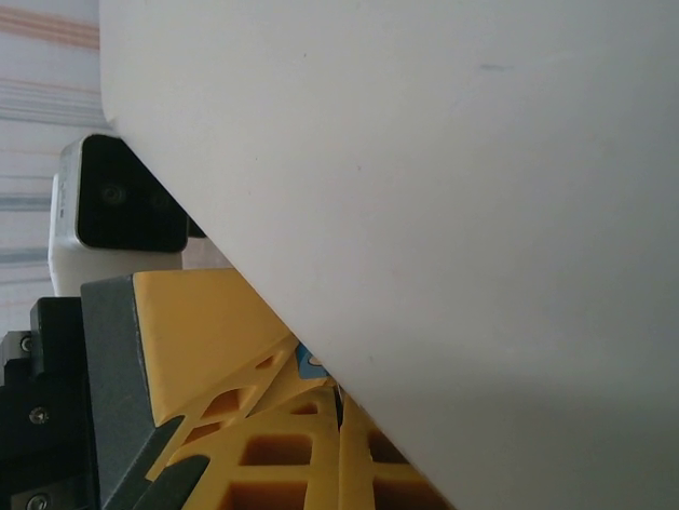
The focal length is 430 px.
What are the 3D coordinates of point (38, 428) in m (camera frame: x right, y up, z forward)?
(-0.083, -0.048, 0.117)

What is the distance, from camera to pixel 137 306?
0.313 feet

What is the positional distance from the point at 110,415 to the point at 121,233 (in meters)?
0.074

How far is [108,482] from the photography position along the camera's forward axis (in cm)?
10.0

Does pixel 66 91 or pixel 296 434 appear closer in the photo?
pixel 296 434

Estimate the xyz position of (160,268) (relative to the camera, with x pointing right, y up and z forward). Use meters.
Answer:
(-0.070, -0.005, 0.166)

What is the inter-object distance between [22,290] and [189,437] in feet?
2.017

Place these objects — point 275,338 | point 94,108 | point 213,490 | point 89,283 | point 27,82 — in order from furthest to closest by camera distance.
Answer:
point 94,108 > point 27,82 > point 89,283 > point 275,338 > point 213,490

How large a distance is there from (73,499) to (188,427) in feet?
0.196

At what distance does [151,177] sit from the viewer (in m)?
0.164

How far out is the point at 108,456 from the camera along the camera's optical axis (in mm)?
101

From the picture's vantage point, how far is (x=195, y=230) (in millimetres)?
184

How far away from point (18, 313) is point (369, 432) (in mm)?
662

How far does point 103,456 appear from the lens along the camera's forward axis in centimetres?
10.3

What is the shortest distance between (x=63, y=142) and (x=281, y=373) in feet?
2.035

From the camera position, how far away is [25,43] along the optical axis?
0.539 metres

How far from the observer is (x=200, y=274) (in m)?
0.096

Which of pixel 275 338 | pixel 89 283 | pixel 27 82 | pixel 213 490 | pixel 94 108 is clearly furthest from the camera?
pixel 94 108

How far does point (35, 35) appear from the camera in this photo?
543 millimetres

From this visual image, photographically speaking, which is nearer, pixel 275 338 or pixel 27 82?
pixel 275 338

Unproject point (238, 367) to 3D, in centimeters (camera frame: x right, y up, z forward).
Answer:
(-2.2, -2.4, 9.1)

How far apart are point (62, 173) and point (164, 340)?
99mm

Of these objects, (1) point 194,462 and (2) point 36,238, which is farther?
(2) point 36,238
